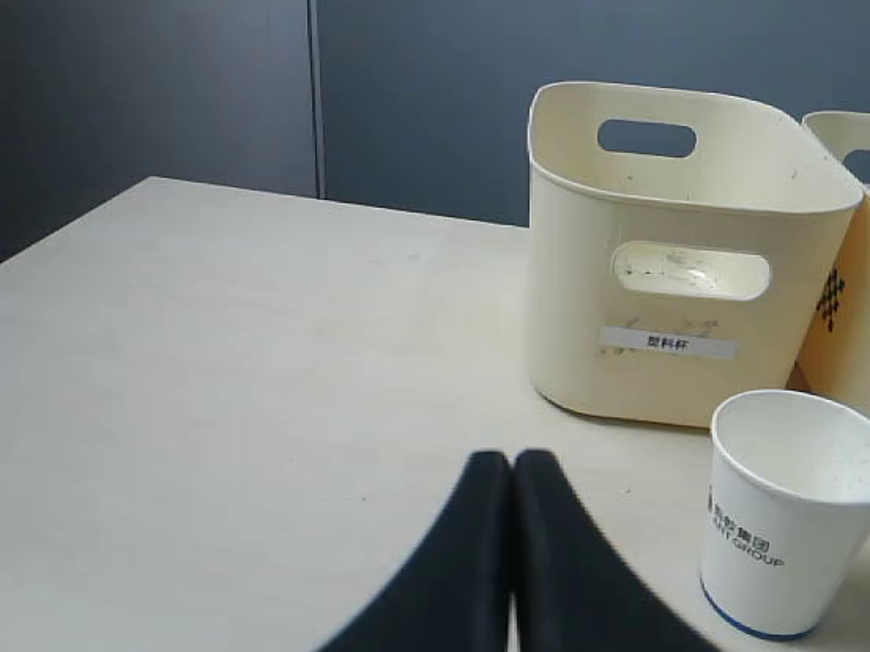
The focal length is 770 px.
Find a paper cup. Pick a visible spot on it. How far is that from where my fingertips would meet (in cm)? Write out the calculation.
Where the fingertips would meet: at (512, 510), depth ≈ 12.0 cm
Paper cup: at (796, 512), depth ≈ 30.9 cm
Ahead = object depth - fingertip depth = 30.9 - 12.0 = 18.9 cm
Right of the fingertips ≈ 11.5 cm
Down from the fingertips ≈ 5.1 cm
Straight-line distance = sqrt(ahead^2 + right^2 + down^2) = sqrt(18.9^2 + 11.5^2 + 5.1^2) = 22.7 cm
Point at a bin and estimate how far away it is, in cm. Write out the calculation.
Position in the image: (568, 292)
Edge pixels: (532, 242), (828, 273)
Size in the image = sqrt((828 - 532)^2 + (273 - 242)^2) = 298 px
Real size ≈ 16.8 cm
Distance = focal length * real size / size in the image = 770 * 16.8 / 298 = 43.4 cm
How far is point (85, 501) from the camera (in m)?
0.386
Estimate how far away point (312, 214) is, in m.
0.720
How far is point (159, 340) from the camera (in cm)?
51.9
